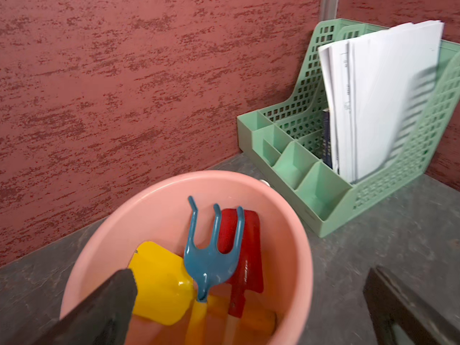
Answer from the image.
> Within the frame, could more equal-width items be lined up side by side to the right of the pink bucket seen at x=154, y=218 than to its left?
yes
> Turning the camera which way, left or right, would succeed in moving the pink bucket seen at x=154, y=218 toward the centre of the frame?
left
